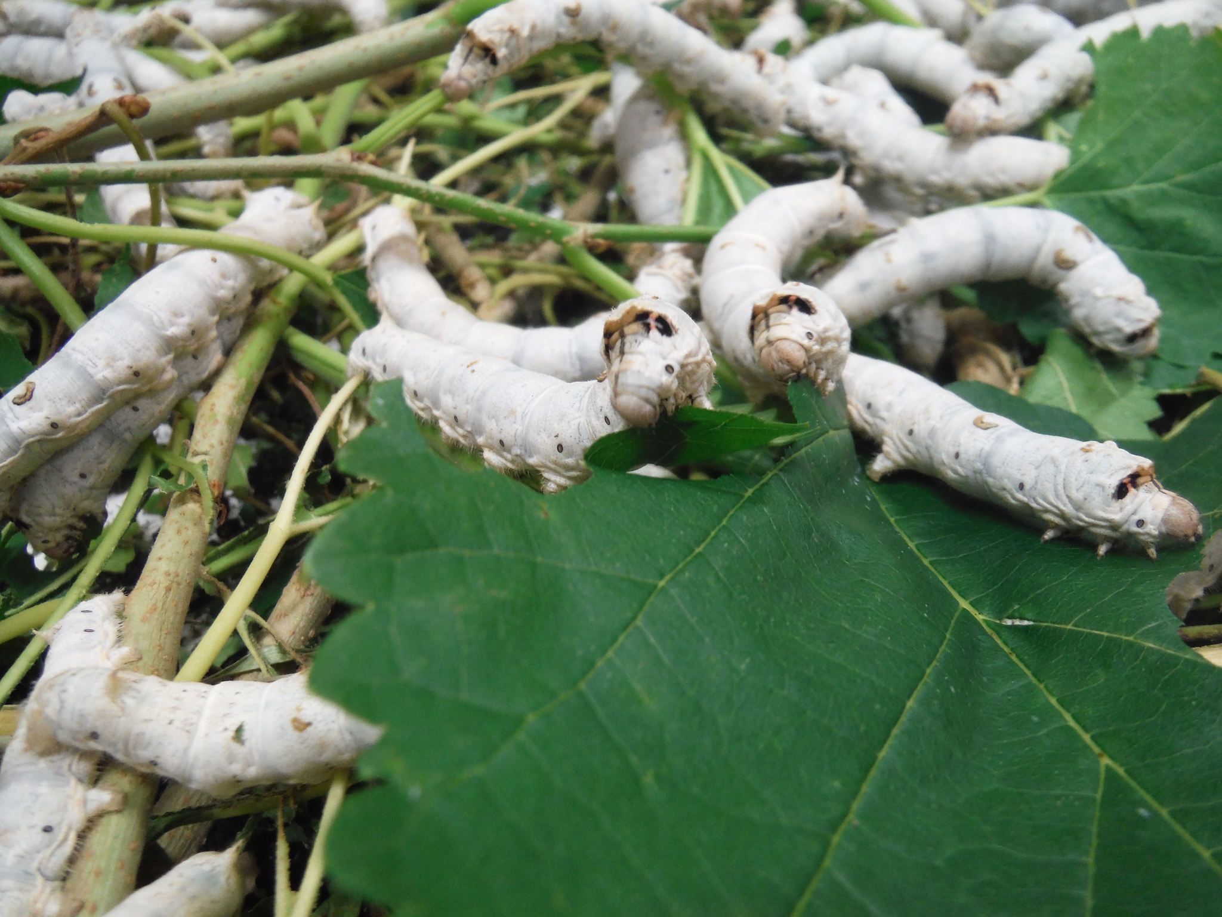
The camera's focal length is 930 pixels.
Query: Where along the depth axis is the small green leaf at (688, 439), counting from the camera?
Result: Roughly 13.9cm.
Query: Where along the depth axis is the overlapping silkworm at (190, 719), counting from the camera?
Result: Roughly 13.1cm.
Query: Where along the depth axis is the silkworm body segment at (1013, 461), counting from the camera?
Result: Roughly 15.3cm.
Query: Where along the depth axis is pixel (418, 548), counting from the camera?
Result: Roughly 10.7cm.
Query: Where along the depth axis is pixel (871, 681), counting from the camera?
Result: Roughly 12.7cm.
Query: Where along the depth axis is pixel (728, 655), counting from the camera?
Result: Roughly 12.0cm.
